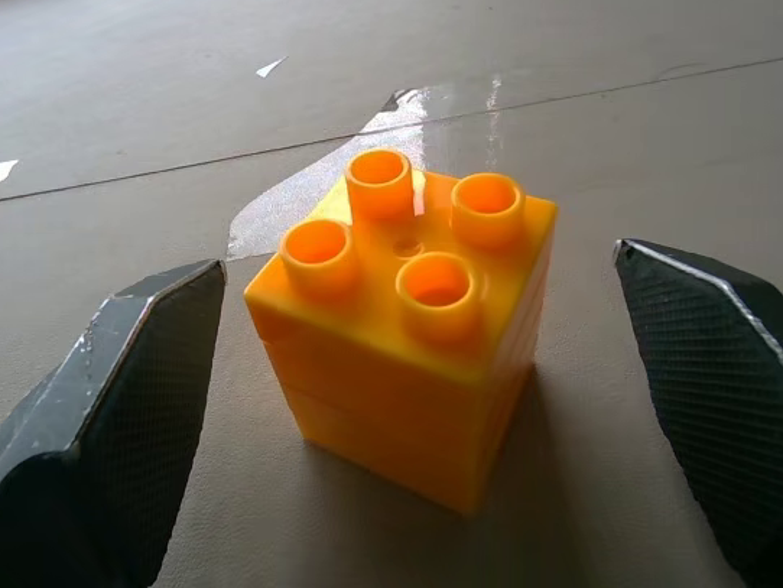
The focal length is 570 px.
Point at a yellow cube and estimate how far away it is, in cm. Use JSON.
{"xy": [406, 328], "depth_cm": 7.2}
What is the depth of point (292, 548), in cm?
9.0
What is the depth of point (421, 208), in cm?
8.7
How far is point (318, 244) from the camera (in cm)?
8.0
